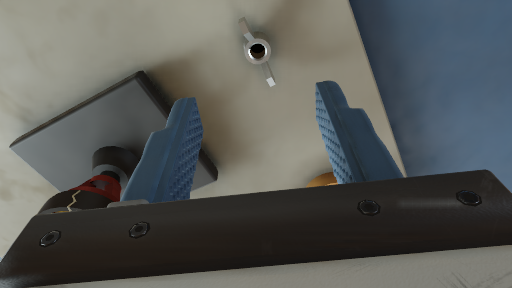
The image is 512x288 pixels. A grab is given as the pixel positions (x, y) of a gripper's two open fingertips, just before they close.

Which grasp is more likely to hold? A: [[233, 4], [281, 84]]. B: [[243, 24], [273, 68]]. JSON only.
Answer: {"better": "A", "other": "too_narrow"}

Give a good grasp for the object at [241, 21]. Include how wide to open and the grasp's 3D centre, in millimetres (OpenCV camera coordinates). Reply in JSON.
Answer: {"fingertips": [[229, 51], [286, 43]], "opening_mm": 41, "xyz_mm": [1, -68, 231]}

